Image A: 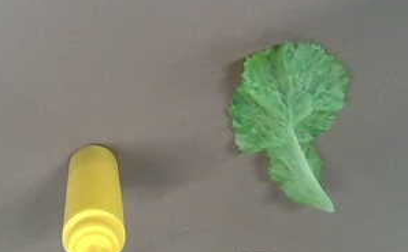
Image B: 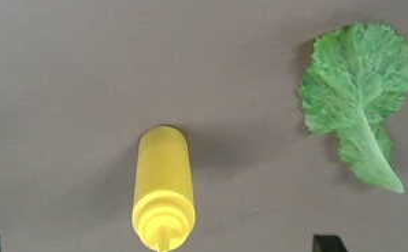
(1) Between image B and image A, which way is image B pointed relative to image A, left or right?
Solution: left
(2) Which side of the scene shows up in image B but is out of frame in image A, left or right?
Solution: left
